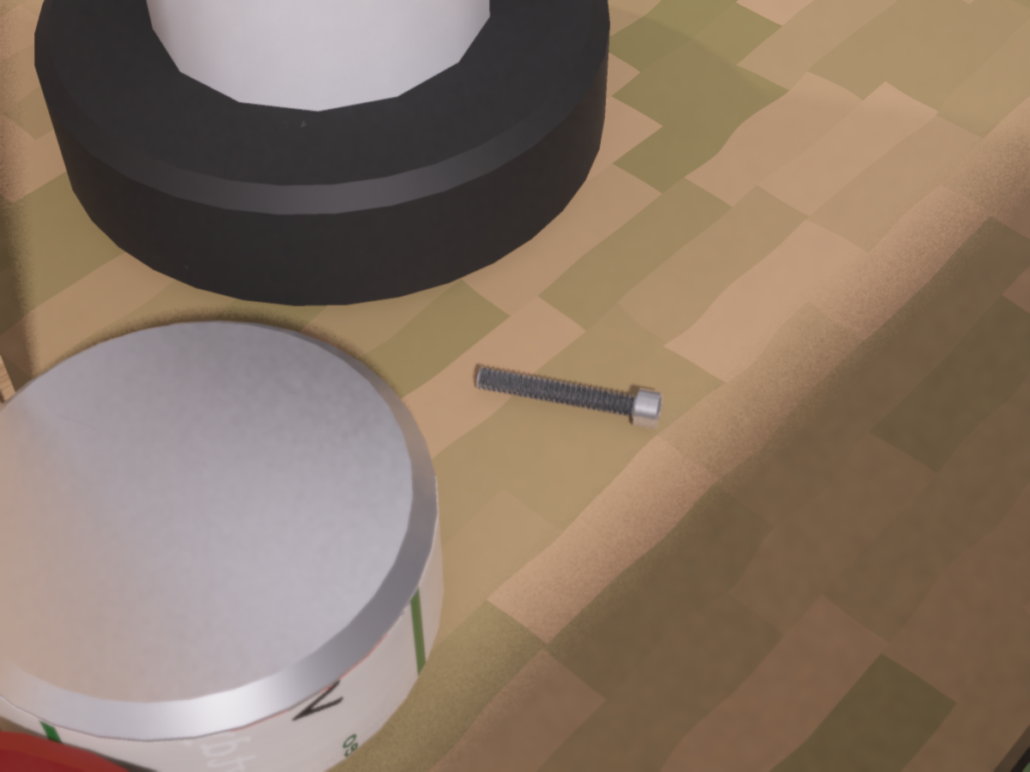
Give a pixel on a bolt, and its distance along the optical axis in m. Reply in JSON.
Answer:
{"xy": [576, 395], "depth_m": 0.310}

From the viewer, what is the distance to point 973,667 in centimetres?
27.7

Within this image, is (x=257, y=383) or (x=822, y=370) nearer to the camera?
(x=257, y=383)

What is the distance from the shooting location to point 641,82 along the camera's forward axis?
0.38 m

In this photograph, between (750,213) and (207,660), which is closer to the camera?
(207,660)

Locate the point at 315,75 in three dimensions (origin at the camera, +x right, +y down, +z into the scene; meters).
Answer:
(-0.040, -0.063, 0.313)

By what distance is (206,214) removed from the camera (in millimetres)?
311

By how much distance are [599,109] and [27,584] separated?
16.7 centimetres

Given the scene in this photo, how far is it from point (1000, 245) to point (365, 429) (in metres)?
0.16

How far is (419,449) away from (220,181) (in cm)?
7.7

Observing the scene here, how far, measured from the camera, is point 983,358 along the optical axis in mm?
323

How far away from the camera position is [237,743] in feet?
0.79

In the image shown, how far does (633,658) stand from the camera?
0.28m

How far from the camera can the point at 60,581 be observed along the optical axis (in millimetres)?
248

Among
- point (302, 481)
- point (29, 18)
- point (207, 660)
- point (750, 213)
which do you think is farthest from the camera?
point (29, 18)

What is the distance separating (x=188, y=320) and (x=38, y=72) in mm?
63

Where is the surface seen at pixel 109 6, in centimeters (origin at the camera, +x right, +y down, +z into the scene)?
(-9.0, -8.4, 34.2)

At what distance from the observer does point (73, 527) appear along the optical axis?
25.4 cm
